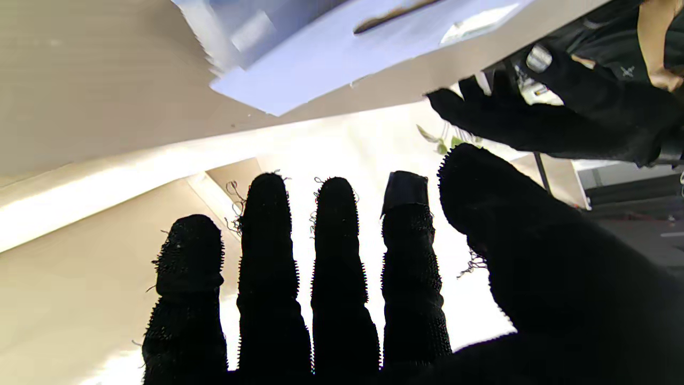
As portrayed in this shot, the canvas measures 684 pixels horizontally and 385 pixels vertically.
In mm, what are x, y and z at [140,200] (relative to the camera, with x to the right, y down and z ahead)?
(-305, 13, 451)

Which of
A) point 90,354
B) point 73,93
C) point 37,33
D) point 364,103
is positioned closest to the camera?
point 37,33

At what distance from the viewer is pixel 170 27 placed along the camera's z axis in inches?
8.56

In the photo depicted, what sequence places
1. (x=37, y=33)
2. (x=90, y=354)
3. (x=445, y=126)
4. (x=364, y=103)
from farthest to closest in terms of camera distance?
(x=445, y=126)
(x=364, y=103)
(x=90, y=354)
(x=37, y=33)

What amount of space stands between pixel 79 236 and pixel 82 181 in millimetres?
78

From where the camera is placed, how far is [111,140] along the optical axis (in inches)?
14.19

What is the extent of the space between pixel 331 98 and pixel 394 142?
0.318 m

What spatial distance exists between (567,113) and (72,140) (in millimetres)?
484

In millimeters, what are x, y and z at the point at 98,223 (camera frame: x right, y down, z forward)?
(-347, 47, 421)

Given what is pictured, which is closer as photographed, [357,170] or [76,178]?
[76,178]

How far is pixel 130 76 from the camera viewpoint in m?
0.255

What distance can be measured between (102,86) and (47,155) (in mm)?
167

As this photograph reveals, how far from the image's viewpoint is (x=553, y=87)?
200 millimetres

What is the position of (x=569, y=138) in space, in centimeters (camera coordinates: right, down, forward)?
(17.5, -4.0, 21.7)

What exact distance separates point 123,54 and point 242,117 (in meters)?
0.218

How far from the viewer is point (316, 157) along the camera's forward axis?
2.091 ft

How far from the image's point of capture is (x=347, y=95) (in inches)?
21.23

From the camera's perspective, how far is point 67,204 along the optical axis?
39.7cm

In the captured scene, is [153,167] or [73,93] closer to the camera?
[73,93]

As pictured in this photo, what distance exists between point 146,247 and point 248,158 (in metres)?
0.221

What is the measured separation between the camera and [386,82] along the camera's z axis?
557 millimetres

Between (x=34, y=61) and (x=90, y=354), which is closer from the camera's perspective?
(x=34, y=61)

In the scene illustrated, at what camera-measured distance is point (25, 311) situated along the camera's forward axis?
365mm
